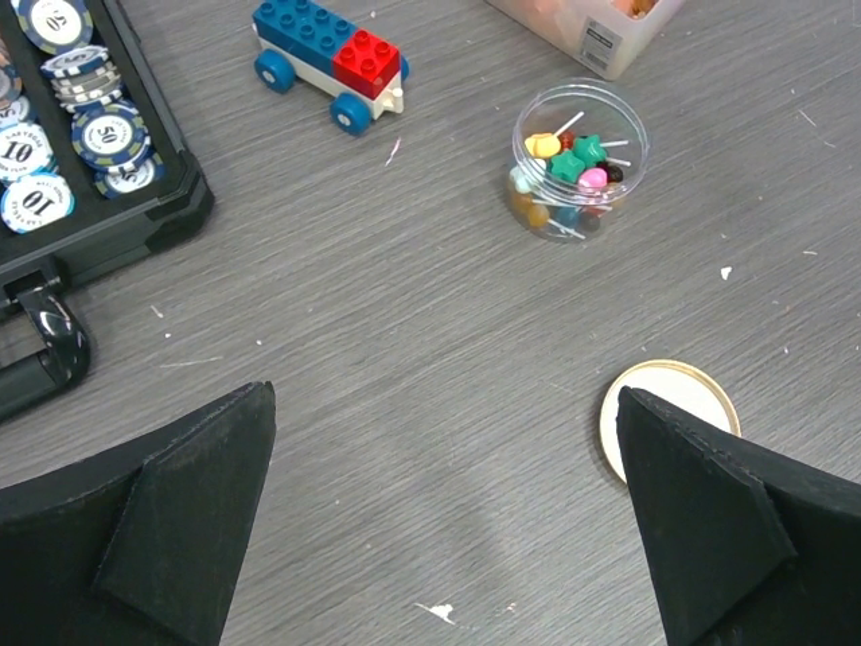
### Lateral offset direction of the round lid relative to the TCP: left or right?
Right

### From the wrist camera view, how far is the case @ <12, 279> from the fingertips?
~28.8 cm

